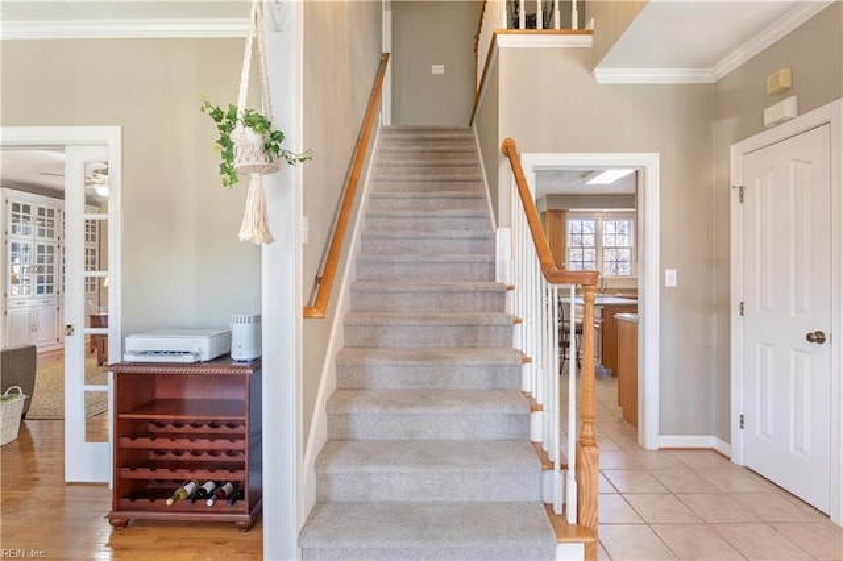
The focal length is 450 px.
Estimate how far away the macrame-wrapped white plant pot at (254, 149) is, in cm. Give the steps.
Opposite edges: (241, 124), (241, 174)
Actual size ≈ 17.2 cm
Apparent size = 174 - 124 = 50 px
Distance from the camera = focal length * actual size / apparent size = 450 * 17.2 / 50 = 154.8 cm
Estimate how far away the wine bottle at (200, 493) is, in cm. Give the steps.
Opposite edges: (192, 504), (214, 481)
Actual size ≈ 16.3 cm
Apparent size = sqrt((214 - 192)^2 + (504 - 481)^2) = 32 px
Distance from the camera = focal length * actual size / apparent size = 450 * 16.3 / 32 = 229.2 cm
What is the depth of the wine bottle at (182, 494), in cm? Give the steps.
Opposite edges: (166, 505), (198, 481)
Actual size ≈ 19.9 cm
Apparent size = sqrt((198 - 166)^2 + (505 - 481)^2) = 40 px
Distance from the camera = focal length * actual size / apparent size = 450 * 19.9 / 40 = 223.9 cm
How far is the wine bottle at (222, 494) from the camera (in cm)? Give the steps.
Opposite edges: (205, 503), (235, 486)
Actual size ≈ 17.6 cm
Apparent size = sqrt((235 - 205)^2 + (503 - 486)^2) = 34 px
Distance from the camera = focal length * actual size / apparent size = 450 * 17.6 / 34 = 232.9 cm
